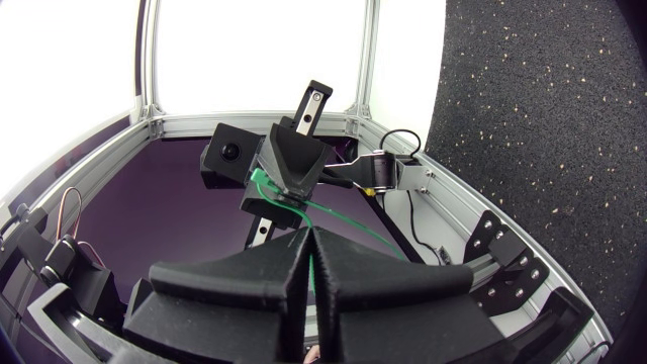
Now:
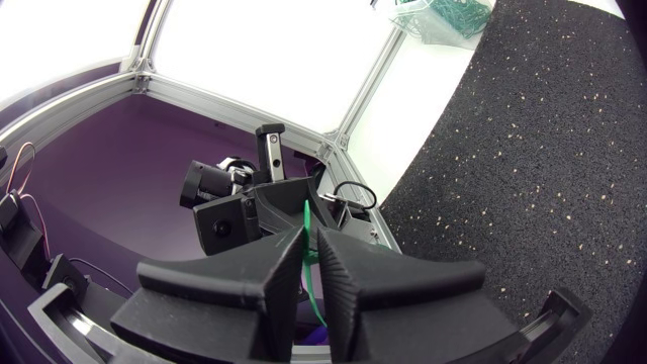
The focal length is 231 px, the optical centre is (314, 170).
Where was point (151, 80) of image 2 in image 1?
[164, 122]
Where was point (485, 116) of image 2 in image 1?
[480, 31]
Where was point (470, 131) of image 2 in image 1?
[473, 49]
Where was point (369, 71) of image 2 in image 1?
[362, 40]
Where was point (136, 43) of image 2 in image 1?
[137, 94]
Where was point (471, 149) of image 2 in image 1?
[481, 62]
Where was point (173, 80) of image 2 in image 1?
[184, 114]
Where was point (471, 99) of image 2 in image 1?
[462, 23]
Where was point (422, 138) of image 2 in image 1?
[436, 74]
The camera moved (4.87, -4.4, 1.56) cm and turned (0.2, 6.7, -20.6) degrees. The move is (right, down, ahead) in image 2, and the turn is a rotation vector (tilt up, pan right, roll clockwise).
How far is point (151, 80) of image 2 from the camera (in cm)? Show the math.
Same point in image 1: (164, 122)
Lens distortion: too large to triangulate
Depth ≈ 57.5 cm
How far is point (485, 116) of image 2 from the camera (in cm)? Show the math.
Same point in image 1: (480, 31)
Lens distortion: too large to triangulate
Depth ≈ 29.6 cm
